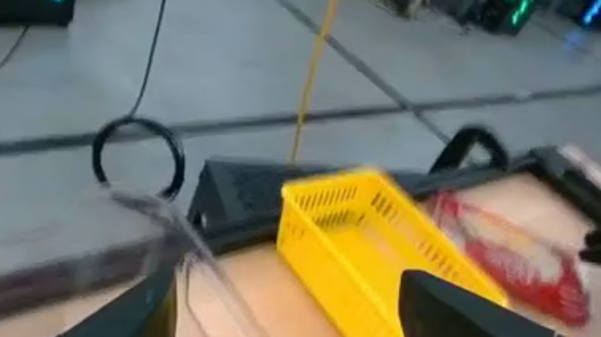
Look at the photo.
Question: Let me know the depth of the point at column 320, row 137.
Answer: 227.7 centimeters

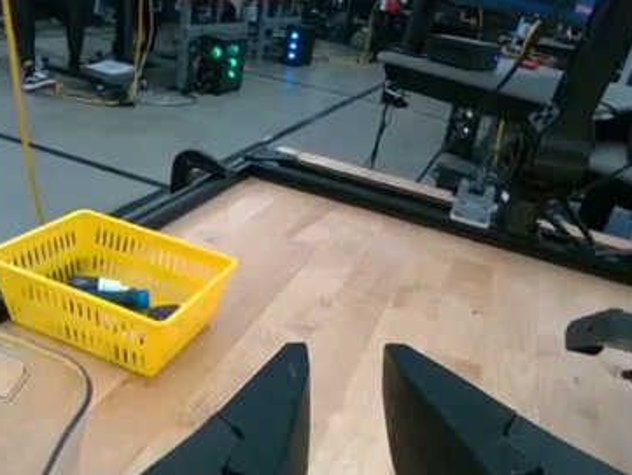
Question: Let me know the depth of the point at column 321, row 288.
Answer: 55.2 centimeters

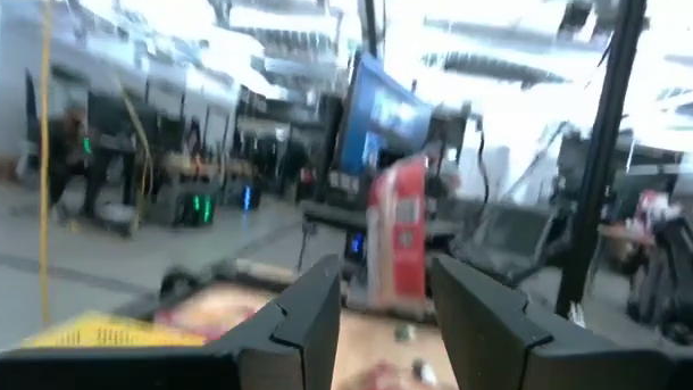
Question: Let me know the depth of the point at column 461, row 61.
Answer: 409.2 centimeters

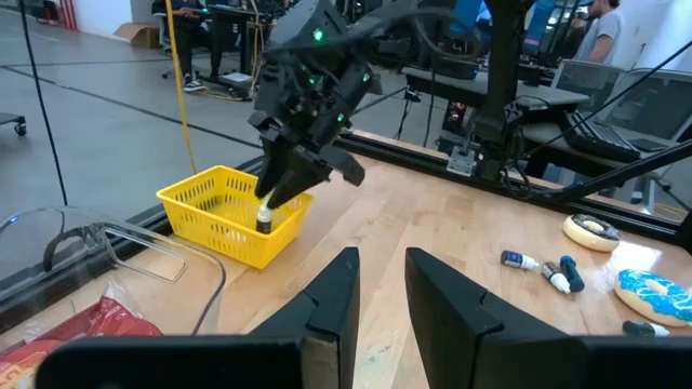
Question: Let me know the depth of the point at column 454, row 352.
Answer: 6.9 centimeters

